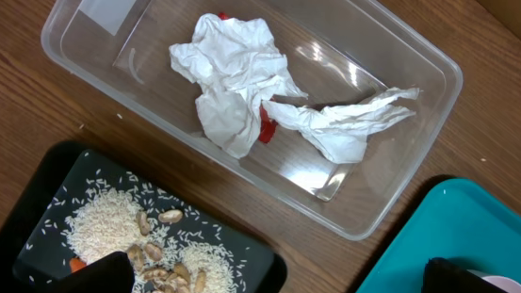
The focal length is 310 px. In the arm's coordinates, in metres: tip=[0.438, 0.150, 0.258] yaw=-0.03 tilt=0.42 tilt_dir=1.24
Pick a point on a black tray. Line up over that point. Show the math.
Black tray: at (27, 274)
Spot straight below the gripper: (248, 179)
Error right in the picture ≈ -0.239 m
Error up in the picture ≈ -0.106 m
Picture right, in the arm's axes = (cos(yaw), sin(yaw)) = (cos(-0.03), sin(-0.03)) = (1.000, -0.030)
Picture up, in the arm's axes = (-sin(yaw), cos(yaw)) = (0.030, 1.000)
Move = error right * picture right + error up * picture up = -0.239 * (1.000, -0.030) + (-0.106) * (0.030, 1.000) = (-0.242, -0.099) m
New position = tip + move = (0.438, 0.150) + (-0.242, -0.099) = (0.196, 0.051) m
Length of the move = sqrt((-0.242)^2 + (-0.099)^2) = 0.261 m
Lined up before the move (within 0.02 m)? 0.261 >= 0.02, so no
